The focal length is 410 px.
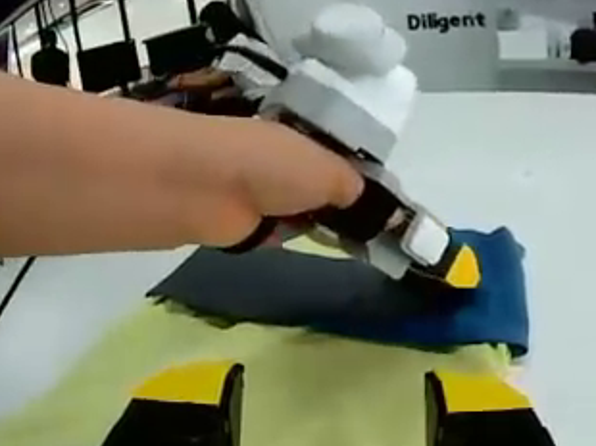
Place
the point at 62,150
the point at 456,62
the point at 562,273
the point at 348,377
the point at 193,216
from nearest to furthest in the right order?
the point at 62,150
the point at 193,216
the point at 348,377
the point at 562,273
the point at 456,62

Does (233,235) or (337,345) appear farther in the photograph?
(337,345)

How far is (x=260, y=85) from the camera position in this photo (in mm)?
2189

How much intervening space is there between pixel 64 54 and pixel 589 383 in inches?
171.39

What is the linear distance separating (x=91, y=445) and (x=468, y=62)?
2.749 meters

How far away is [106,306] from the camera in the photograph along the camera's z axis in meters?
0.398

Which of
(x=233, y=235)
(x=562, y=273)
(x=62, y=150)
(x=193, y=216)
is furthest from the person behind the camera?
(x=562, y=273)

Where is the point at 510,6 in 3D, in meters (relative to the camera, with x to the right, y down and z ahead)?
(1.332, -1.343, 2.038)

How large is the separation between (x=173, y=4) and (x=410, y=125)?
375.7 cm

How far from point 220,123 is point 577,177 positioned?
0.508 meters

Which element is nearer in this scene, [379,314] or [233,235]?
[233,235]

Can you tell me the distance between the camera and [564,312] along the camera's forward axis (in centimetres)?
26.9

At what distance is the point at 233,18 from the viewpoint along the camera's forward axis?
2.070m

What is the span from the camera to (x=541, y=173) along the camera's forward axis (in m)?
0.492

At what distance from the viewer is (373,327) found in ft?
0.988

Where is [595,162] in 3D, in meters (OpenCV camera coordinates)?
(0.444, -0.082, 0.487)

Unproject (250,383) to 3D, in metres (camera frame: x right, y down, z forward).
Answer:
(-0.035, 0.118, 0.281)

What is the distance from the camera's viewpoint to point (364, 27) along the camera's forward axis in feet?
0.592

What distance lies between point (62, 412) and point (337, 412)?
21.9 cm

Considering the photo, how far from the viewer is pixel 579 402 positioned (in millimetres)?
196

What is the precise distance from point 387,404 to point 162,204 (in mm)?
188

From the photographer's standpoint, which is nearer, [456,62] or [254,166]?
[254,166]

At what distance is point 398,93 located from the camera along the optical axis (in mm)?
200
